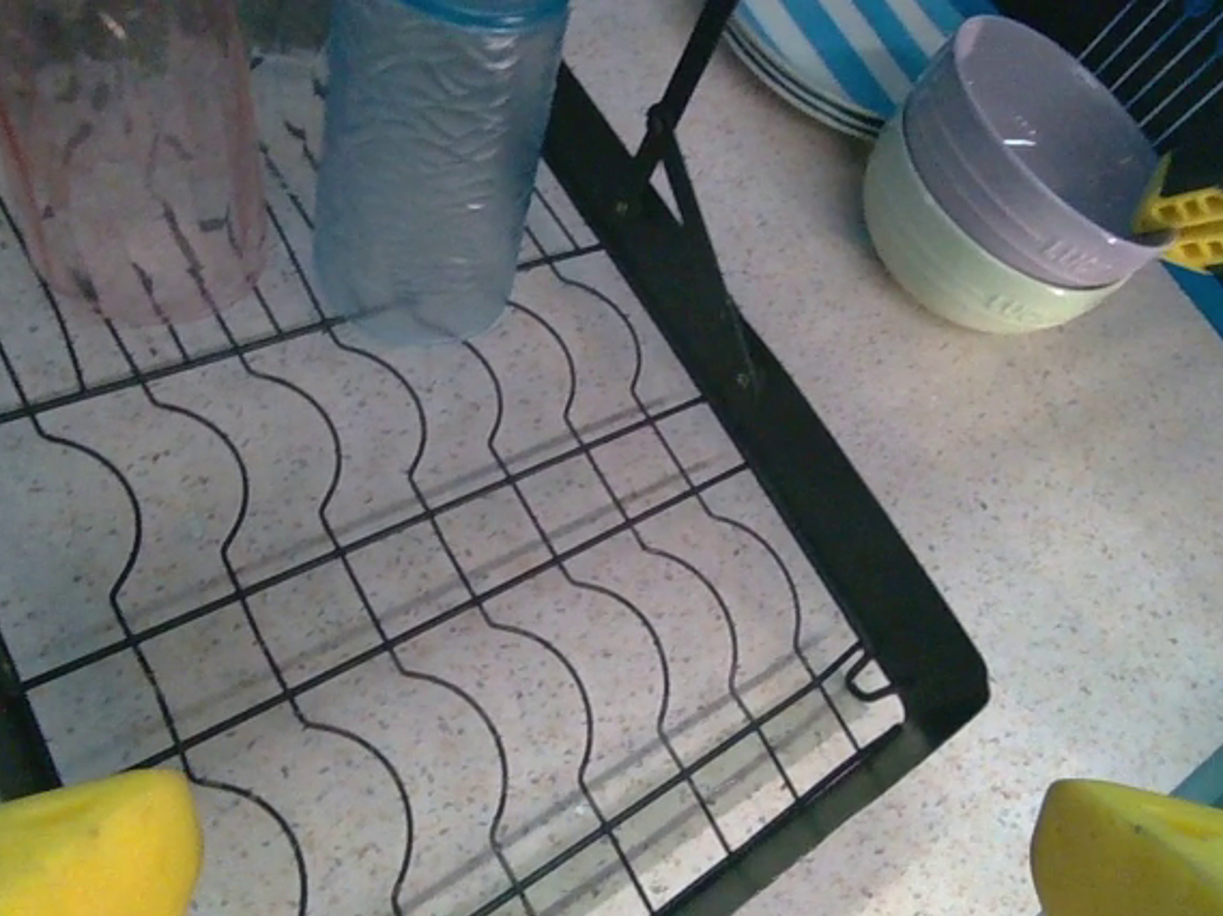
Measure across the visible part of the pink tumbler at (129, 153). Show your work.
True size: about 8.1 cm
Edge pixels: (6, 170), (257, 137)
Apparent size = sqrt((257 - 6)^2 + (170 - 137)^2) = 253 px
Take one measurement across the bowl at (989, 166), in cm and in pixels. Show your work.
True size: about 14.3 cm
Edge pixels: (935, 59), (1142, 266)
Apparent size = sqrt((1142 - 935)^2 + (266 - 59)^2) = 293 px
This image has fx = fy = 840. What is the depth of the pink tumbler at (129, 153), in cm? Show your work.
Depth = focal length * true size / apparent size = 840 * 8.1 / 253 = 26.9 cm
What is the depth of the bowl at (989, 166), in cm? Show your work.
Depth = focal length * true size / apparent size = 840 * 14.3 / 293 = 41.0 cm
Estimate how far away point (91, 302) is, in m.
0.30
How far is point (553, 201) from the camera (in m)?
0.42
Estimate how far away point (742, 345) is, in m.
0.34
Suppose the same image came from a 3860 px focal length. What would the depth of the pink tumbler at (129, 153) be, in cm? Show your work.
Depth = focal length * true size / apparent size = 3860 * 8.1 / 253 = 123.6 cm
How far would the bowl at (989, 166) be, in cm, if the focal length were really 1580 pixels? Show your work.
Depth = focal length * true size / apparent size = 1580 * 14.3 / 293 = 77.1 cm
